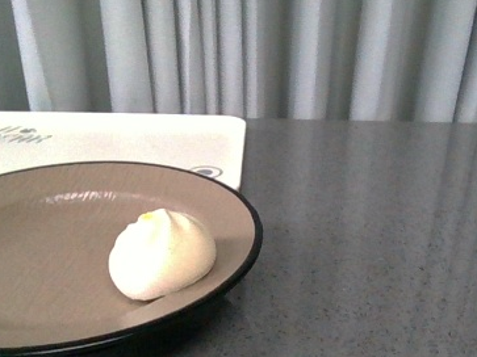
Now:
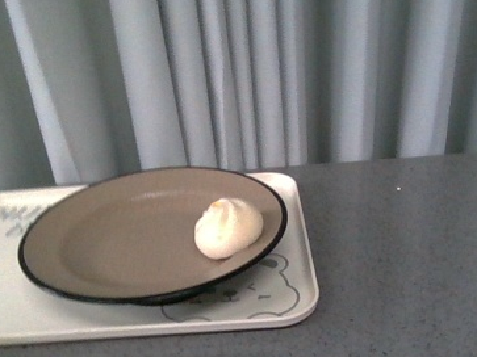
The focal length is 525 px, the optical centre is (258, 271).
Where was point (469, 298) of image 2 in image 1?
[374, 206]
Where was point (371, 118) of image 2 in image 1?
[324, 79]
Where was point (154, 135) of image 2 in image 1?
[124, 74]
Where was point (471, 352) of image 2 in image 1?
[362, 236]
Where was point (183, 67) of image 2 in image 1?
[154, 10]
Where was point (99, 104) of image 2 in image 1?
[77, 42]
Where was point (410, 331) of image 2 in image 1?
[314, 221]
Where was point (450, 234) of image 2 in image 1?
[374, 168]
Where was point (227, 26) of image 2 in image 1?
out of view
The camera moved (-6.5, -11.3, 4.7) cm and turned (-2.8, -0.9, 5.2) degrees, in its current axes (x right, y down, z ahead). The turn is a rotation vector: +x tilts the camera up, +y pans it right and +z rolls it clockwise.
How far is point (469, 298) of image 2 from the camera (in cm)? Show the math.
Match in image 1: (374, 206)
Lens distortion: small
With the camera's turn undone = (374, 206) rotated by (2.8, 0.9, -5.2) degrees = (376, 169)
Disparity in y = 169 - 298 = -129 px
Pixels from centre = 169 - 271 = -102 px
Depth = (focal length * move down - pixels from centre * move ahead) / disparity = (525 * (-11.3) - (-102) * 4.7) / (-129) = (-5932.5 - (-479.4)) / (-129) = -5453.1 / (-129) = 42.3 cm
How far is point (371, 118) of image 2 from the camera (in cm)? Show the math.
Match in image 1: (324, 79)
Lens distortion: small
With the camera's turn undone = (324, 79) rotated by (2.8, 0.9, -5.2) degrees = (315, 43)
Disparity in y = 43 - 118 = -75 px
Pixels from centre = 43 - 271 = -228 px
Depth = (focal length * move down - pixels from centre * move ahead) / disparity = (525 * (-11.3) - (-228) * 4.7) / (-75) = (-5932.5 - (-1071.6)) / (-75) = -4860.9 / (-75) = 64.8 cm
